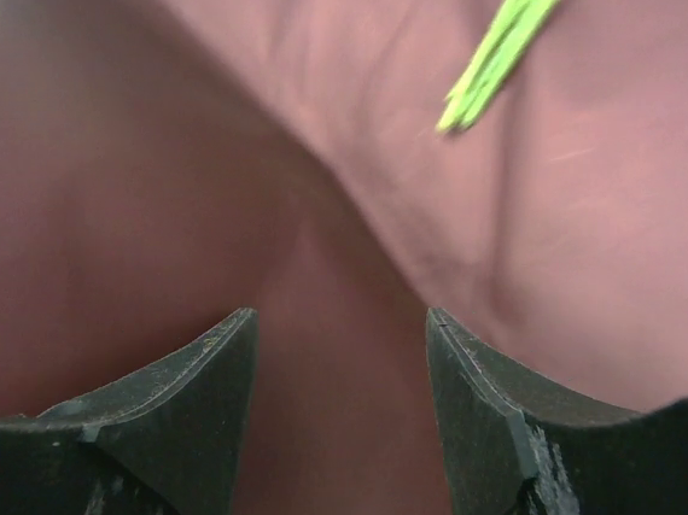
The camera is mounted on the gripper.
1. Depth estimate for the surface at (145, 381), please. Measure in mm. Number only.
91
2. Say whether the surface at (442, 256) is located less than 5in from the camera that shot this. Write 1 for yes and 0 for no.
0
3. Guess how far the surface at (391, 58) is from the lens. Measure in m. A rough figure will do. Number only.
0.25
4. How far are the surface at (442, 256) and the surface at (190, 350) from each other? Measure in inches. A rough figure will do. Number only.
6
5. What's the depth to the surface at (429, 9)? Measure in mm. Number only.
247
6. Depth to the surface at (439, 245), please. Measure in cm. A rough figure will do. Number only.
24
